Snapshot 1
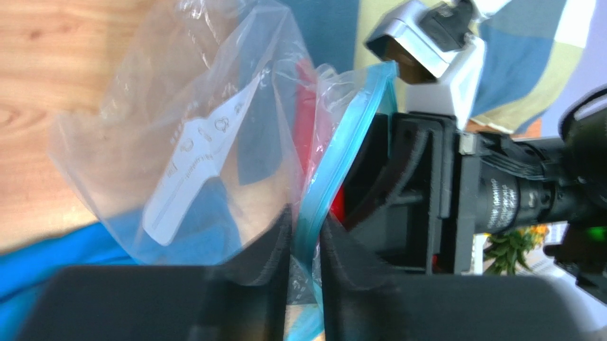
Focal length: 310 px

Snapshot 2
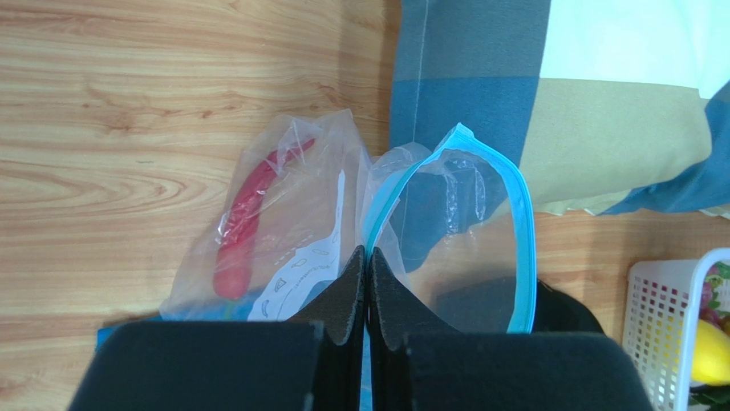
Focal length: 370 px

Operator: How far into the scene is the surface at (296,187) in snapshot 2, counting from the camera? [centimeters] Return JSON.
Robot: {"estimate_cm": 34.1}
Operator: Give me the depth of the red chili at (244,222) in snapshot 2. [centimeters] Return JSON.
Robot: {"estimate_cm": 33.4}
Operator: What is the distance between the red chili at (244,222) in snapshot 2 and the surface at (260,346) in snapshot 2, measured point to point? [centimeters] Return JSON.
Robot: {"estimate_cm": 31.9}
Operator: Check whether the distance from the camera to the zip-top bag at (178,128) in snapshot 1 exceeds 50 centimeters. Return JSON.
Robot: {"estimate": false}
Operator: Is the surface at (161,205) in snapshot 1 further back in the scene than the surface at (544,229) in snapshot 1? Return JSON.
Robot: {"estimate": false}
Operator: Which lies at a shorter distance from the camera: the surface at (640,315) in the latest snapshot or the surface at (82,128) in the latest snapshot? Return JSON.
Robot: {"estimate": "surface at (82,128) in the latest snapshot"}
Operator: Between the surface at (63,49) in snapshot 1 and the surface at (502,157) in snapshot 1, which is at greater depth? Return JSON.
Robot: {"estimate": "surface at (63,49) in snapshot 1"}
